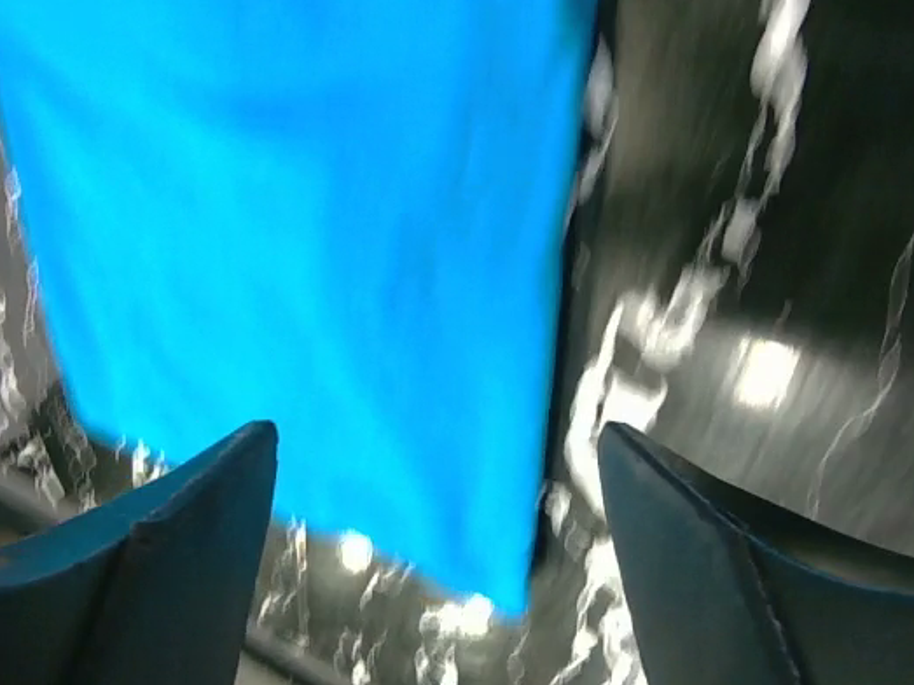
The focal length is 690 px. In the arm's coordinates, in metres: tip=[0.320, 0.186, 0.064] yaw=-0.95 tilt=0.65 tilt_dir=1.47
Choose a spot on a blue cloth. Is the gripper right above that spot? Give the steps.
Blue cloth: at (290, 133)
Where the gripper would land: (517, 357)
Offset right in the picture: about -0.069 m
Offset up in the picture: about 0.053 m
Picture right, in the arm's axes = (cos(yaw), sin(yaw)) = (cos(-0.95), sin(-0.95)) = (0.582, -0.813)
Picture up, in the arm's axes = (-sin(yaw), cos(yaw)) = (0.813, 0.582)
Move = offset right * picture right + offset up * picture up = -0.069 * (0.582, -0.813) + 0.053 * (0.813, 0.582) = (0.003, 0.087) m
Target = tip + move = (0.320, 0.186) + (0.003, 0.087) = (0.323, 0.273) m
Distance to move = sqrt(0.003^2 + 0.087^2) = 0.087 m
Lined up (within 0.02 m)? 0.087 >= 0.02, so no
